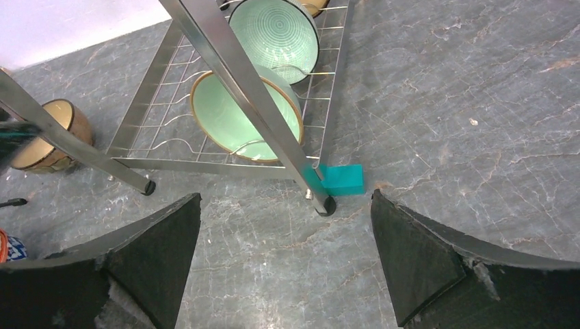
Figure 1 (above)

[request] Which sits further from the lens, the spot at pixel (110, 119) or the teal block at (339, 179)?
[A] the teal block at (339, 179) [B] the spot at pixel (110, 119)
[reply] [B]
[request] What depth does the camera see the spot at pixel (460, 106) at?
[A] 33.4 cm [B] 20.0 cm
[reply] [A]
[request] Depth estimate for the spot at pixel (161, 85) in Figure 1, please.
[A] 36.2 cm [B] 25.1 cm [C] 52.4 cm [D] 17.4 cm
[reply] [C]
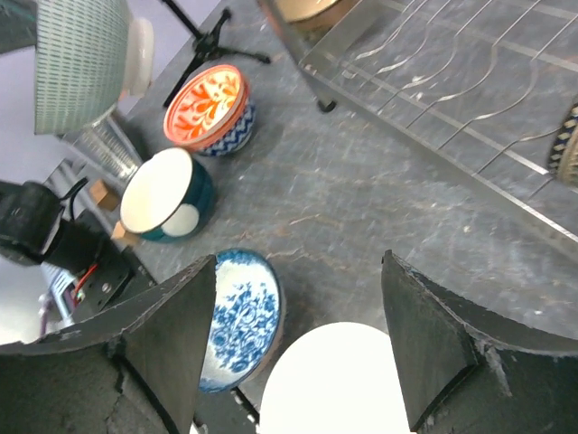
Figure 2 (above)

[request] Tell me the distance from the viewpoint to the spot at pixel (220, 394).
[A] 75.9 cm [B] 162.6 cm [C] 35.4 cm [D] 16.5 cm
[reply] [C]
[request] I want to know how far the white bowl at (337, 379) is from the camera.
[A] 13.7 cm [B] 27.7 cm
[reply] [B]
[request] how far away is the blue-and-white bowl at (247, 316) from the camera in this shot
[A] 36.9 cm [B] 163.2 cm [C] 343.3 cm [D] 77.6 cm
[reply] [A]
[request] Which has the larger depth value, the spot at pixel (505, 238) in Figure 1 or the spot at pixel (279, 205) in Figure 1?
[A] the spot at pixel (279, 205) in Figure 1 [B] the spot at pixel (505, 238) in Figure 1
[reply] [A]
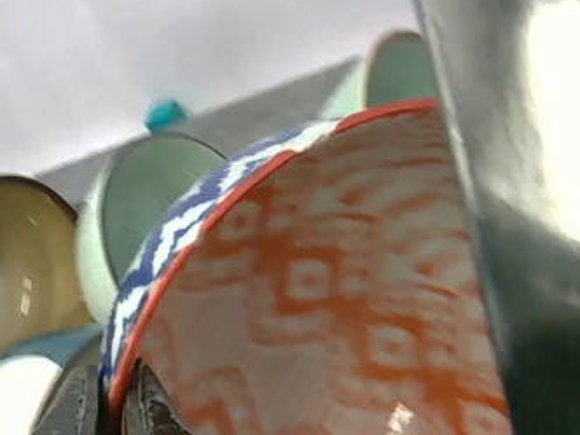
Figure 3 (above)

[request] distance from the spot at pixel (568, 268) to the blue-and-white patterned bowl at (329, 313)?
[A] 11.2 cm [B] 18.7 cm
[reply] [A]
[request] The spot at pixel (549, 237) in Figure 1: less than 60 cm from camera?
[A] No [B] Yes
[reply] [B]
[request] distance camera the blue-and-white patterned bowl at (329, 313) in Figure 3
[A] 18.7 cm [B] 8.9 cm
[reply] [A]
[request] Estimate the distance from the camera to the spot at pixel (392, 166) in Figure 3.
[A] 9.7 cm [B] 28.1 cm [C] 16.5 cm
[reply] [C]
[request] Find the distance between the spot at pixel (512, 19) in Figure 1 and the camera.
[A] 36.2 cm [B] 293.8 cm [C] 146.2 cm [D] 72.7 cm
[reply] [A]
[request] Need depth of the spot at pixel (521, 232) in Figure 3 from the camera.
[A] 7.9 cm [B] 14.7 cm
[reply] [A]
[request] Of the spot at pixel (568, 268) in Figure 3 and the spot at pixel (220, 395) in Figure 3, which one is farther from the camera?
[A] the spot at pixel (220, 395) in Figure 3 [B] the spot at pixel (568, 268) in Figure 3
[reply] [A]
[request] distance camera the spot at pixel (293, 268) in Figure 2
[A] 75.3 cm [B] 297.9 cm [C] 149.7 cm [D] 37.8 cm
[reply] [D]
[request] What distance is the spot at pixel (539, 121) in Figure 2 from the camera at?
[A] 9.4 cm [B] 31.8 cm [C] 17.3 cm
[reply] [B]
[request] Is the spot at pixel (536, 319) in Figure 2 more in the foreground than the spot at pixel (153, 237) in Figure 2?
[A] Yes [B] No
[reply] [A]
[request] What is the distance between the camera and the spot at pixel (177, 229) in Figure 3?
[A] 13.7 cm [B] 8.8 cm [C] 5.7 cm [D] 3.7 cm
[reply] [A]
